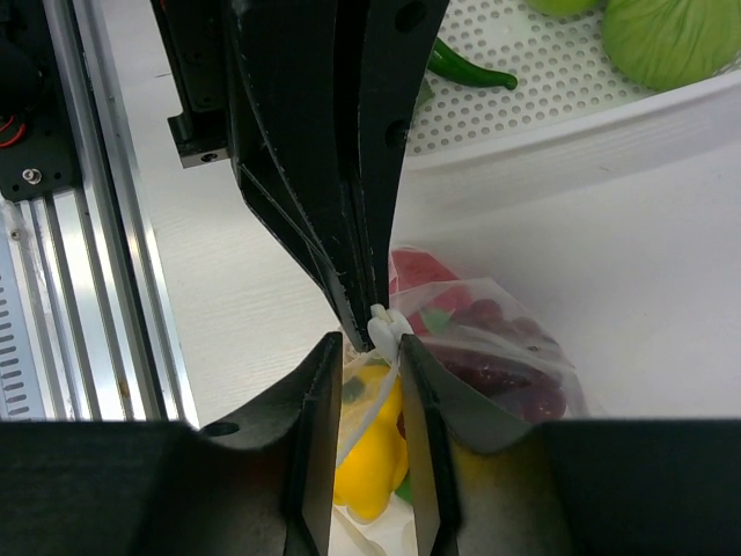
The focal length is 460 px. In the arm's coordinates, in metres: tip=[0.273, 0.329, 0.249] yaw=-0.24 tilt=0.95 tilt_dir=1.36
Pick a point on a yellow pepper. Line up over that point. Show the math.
Yellow pepper: at (374, 468)
Going straight down, the gripper lands at: (371, 340)
Error right in the image ≈ -0.003 m
Error up in the image ≈ -0.077 m
Image right, in the arm's axes = (cos(yaw), sin(yaw)) = (cos(-0.24), sin(-0.24)) = (0.971, -0.238)
Image up, in the arm's axes = (-sin(yaw), cos(yaw)) = (0.238, 0.971)
Move = error right * image right + error up * image up = -0.003 * (0.971, -0.238) + (-0.077) * (0.238, 0.971) = (-0.021, -0.074) m
Target = tip + move = (0.273, 0.329) + (-0.021, -0.074) = (0.252, 0.255) m
Length of the move = sqrt((-0.021)^2 + (-0.074)^2) = 0.077 m
Lined up before the move (within 0.02 m)? 0.077 >= 0.02, so no
